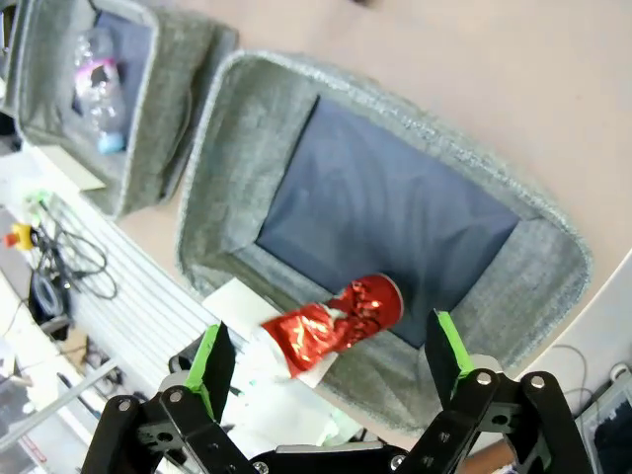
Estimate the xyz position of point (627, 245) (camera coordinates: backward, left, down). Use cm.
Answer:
(-24.6, -29.2, 0.1)

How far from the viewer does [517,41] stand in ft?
0.781

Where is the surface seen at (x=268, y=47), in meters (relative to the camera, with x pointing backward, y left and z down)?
(-0.316, 0.047, -0.193)

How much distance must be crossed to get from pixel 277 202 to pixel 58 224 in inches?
26.62

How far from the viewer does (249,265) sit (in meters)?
0.373

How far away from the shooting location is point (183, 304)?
64.2cm

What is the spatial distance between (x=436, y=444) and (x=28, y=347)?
1.159 m

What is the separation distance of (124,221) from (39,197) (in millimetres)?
453

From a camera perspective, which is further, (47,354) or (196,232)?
(47,354)

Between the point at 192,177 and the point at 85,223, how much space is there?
22.76 inches

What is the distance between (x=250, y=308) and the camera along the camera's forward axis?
1.074ft

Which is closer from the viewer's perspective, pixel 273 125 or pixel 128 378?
pixel 273 125

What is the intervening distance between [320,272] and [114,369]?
76.1 centimetres

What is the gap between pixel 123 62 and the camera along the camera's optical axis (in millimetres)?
370

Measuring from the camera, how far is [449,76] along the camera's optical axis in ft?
0.884

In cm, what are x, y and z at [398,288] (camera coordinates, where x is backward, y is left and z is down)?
(-33.2, -7.8, 4.2)

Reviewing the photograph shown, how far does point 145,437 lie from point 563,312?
9.17 inches

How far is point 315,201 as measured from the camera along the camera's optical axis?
1.107ft

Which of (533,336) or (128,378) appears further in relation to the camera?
(128,378)

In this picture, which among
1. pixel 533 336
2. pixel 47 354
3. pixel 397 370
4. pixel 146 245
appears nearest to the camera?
pixel 533 336

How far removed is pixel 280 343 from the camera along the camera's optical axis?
26.0 cm

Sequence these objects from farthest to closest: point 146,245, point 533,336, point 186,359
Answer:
point 186,359 → point 146,245 → point 533,336

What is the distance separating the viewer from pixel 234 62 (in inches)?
8.56
